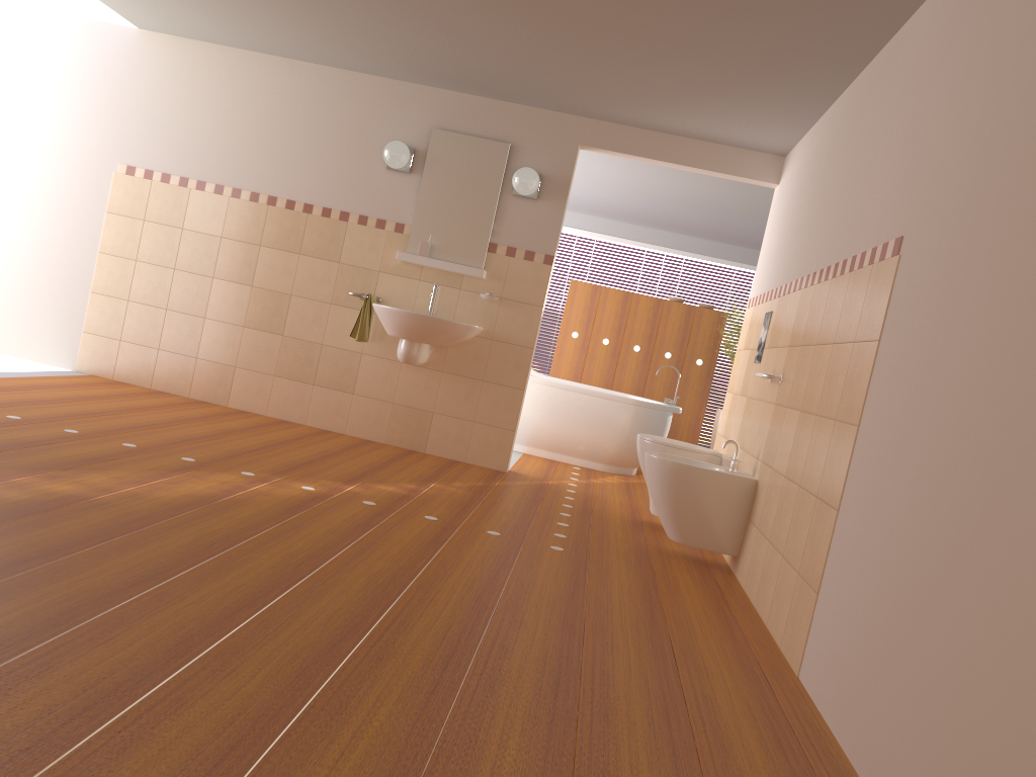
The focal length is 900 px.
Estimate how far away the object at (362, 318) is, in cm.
556.0
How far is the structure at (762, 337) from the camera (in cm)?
475.5
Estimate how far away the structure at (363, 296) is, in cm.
556.3
